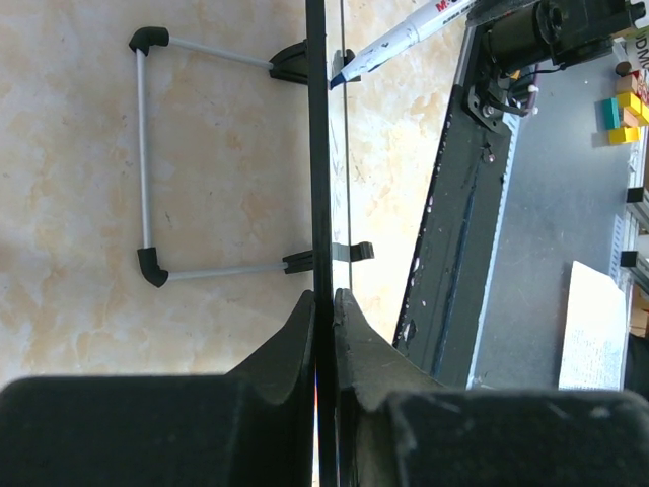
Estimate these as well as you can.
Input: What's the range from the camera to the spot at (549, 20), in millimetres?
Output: 440 mm
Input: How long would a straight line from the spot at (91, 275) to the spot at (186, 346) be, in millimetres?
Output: 73 mm
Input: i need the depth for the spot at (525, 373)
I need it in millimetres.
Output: 541 mm
